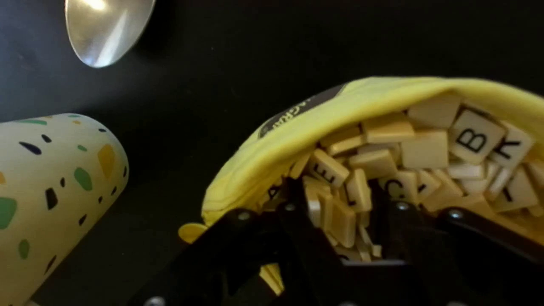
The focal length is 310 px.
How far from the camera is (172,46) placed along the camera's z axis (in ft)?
0.537

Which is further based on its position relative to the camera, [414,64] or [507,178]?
[414,64]

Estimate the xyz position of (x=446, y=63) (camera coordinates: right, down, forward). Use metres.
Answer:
(0.085, -0.045, 0.153)

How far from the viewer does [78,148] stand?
151 millimetres

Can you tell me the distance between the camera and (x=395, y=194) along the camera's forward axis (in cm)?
14.1

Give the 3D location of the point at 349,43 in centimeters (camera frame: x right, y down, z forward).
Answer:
(3.7, -5.5, 15.4)

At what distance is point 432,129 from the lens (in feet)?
0.422

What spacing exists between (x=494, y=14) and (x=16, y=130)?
219 millimetres

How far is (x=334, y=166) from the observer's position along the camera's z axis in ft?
0.440

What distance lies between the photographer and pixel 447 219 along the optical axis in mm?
118

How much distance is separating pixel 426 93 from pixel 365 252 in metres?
0.075

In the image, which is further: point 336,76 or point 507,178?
point 336,76

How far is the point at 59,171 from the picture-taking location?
134mm

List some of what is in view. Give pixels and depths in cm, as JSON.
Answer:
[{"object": "yellow banana bag", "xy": [382, 96], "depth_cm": 11.7}]

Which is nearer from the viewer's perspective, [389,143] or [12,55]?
[389,143]

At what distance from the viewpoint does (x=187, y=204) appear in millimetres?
196

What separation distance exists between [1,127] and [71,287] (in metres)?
0.152

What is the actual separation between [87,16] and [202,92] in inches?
2.38
